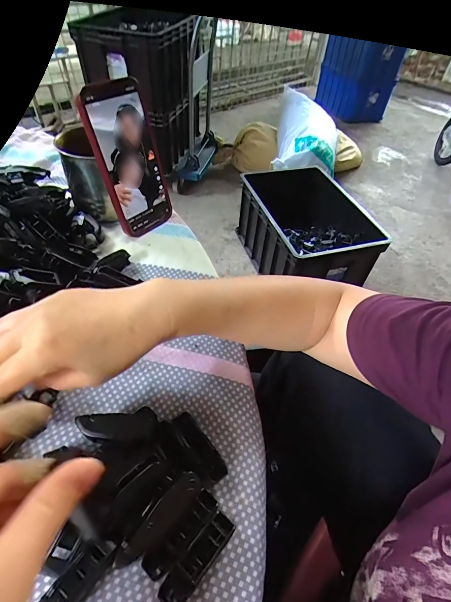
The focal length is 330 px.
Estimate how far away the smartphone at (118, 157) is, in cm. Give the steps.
Opposite edges: (103, 81), (149, 231)
Physical size parallel to the image plane ≈ 18.1 cm
Apparent size = sqrt((149 - 103)^2 + (231 - 81)^2) = 157 px
Distance from the camera = focal length * physical size / apparent size = 330 * 18.1 / 157 = 38.0 cm
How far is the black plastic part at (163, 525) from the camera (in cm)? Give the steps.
Opposite edges: (199, 479), (115, 564)
Physical size parallel to the image plane ≈ 7.8 cm
Apparent size = sqrt((199 - 115)^2 + (564 - 479)^2) = 120 px
Distance from the camera = focal length * physical size / apparent size = 330 * 7.8 / 120 = 21.4 cm
